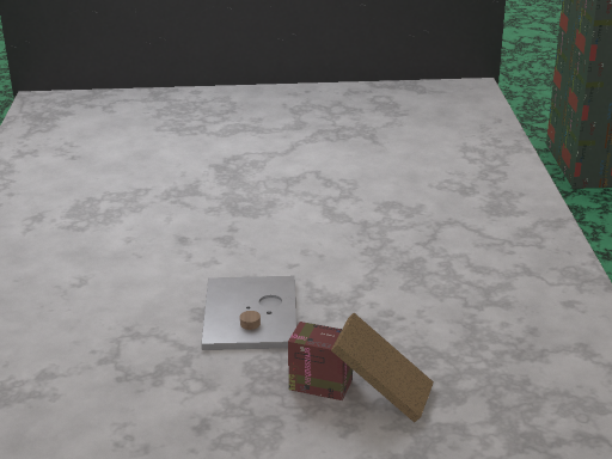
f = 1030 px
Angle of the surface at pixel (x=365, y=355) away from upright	52°
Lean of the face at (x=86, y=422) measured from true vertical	90°
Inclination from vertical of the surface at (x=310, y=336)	90°
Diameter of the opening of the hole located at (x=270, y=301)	1.2 in
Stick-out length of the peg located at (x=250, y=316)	0.5 in
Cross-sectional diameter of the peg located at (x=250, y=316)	1.0 in
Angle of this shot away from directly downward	61°
